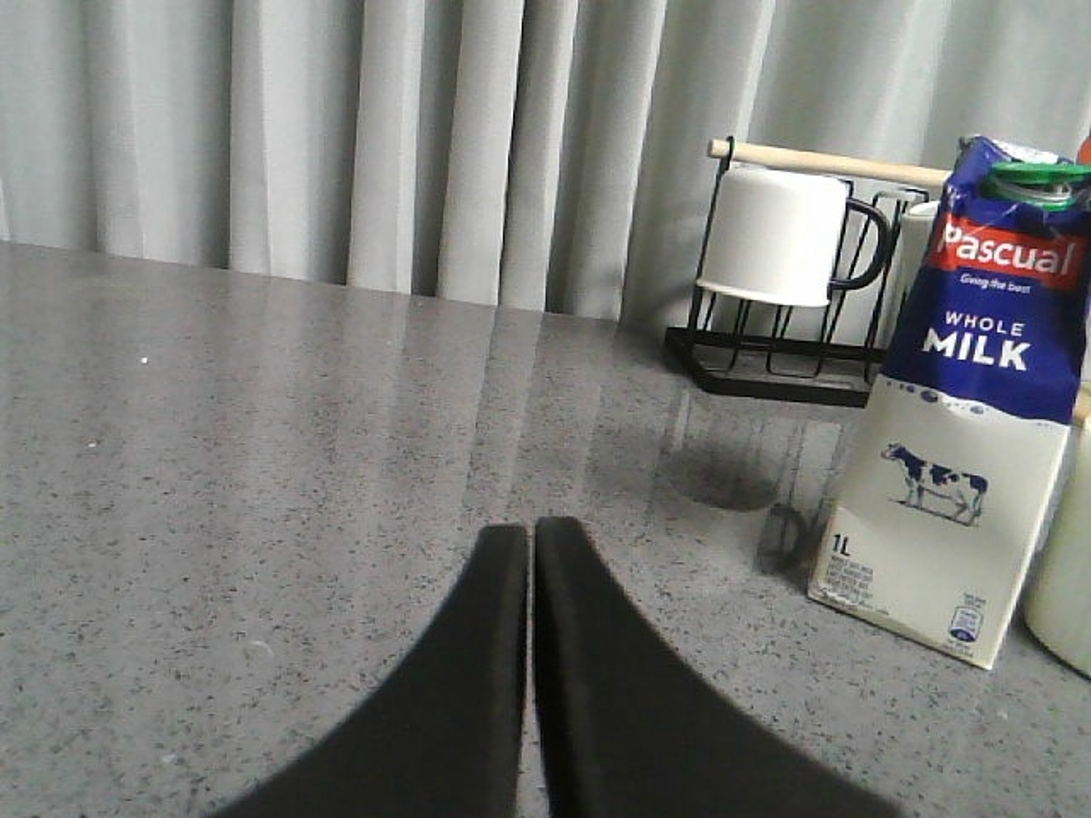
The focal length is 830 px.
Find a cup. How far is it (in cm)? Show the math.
Position in the image: (774, 230)
Edges: (785, 304), (808, 175)
Size in the image = sqrt((808 - 785)**2 + (304 - 175)**2) = 131 px
Physical size ~ 8.9 cm
Depth = focal length * physical size / size in the image = 830 * 8.9 / 131 = 56.4 cm
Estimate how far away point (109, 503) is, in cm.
36.4
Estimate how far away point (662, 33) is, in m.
0.73
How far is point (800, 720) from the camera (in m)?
0.30
